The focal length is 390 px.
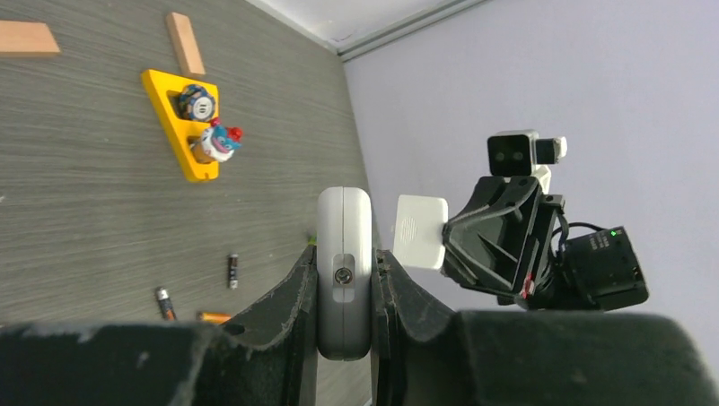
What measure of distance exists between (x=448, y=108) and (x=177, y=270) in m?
0.648

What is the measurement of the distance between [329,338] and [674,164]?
0.806m

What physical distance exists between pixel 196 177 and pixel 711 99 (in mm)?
827

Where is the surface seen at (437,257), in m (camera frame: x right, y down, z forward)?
(0.053, 0.037, 0.261)

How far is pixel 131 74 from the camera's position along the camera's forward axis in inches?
16.40

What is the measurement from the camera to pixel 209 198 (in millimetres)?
474

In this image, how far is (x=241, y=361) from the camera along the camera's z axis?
45mm

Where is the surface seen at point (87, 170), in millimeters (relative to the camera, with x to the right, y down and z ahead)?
(-251, -30, 354)

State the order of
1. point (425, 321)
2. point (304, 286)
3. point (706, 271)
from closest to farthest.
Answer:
1. point (425, 321)
2. point (304, 286)
3. point (706, 271)

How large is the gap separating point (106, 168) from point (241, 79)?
0.265 metres

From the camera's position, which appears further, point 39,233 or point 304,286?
point 39,233

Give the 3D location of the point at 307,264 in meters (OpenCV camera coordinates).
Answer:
(-0.016, 0.019, 0.118)

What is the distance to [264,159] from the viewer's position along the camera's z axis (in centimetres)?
58.2

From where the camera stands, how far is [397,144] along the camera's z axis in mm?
901

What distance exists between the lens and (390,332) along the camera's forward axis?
8.5 centimetres

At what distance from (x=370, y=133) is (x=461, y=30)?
295mm

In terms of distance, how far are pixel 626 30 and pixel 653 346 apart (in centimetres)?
87.9

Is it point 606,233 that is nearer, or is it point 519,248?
point 519,248

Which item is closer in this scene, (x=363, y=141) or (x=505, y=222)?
(x=505, y=222)

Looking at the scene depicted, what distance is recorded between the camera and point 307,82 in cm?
74.6

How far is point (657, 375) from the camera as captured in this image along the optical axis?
32mm

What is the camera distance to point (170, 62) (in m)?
0.465

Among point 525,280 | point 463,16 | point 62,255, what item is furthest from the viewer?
point 463,16
